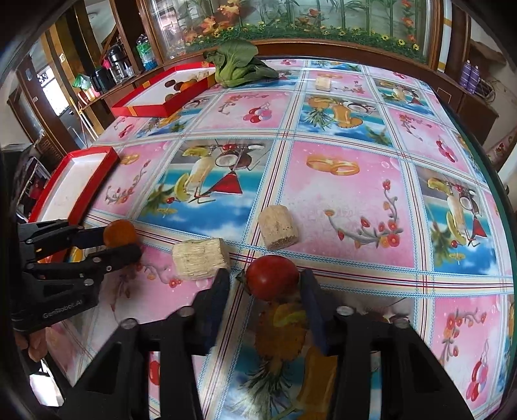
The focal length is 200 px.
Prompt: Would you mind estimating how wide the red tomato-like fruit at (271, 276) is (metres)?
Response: 0.031 m

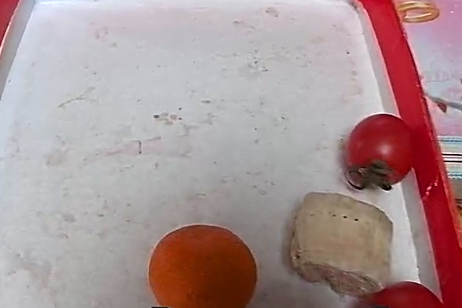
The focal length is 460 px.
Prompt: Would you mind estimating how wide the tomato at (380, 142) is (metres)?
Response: 0.027 m

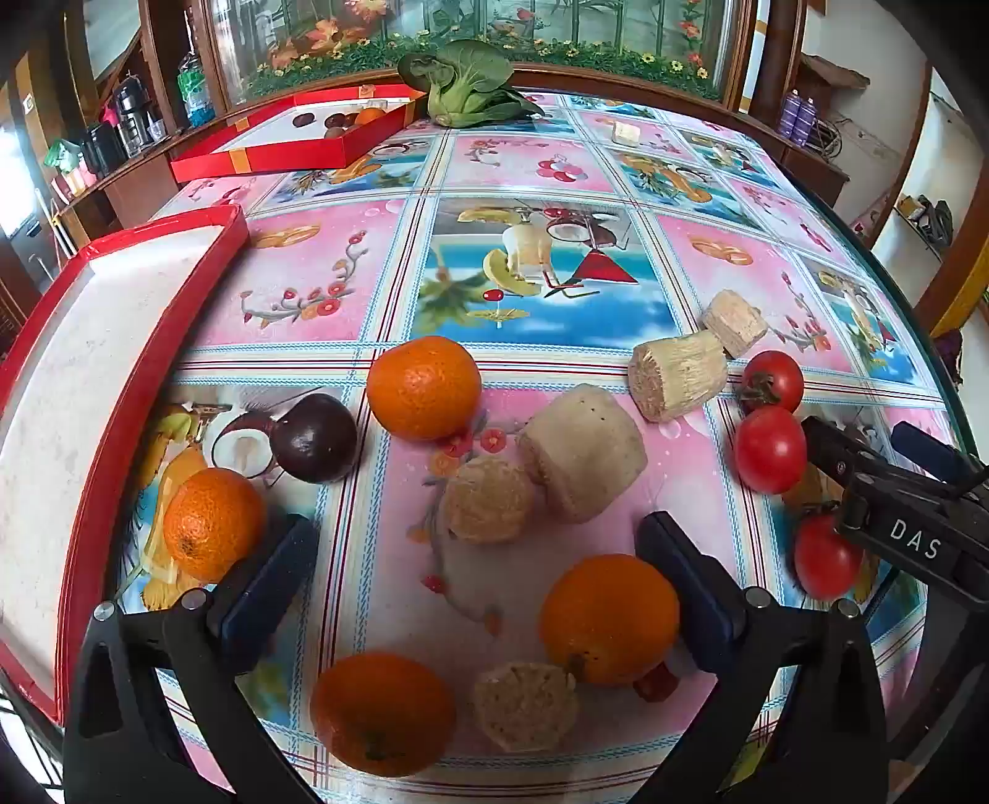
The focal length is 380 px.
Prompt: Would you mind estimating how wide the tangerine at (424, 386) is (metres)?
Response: 0.034 m

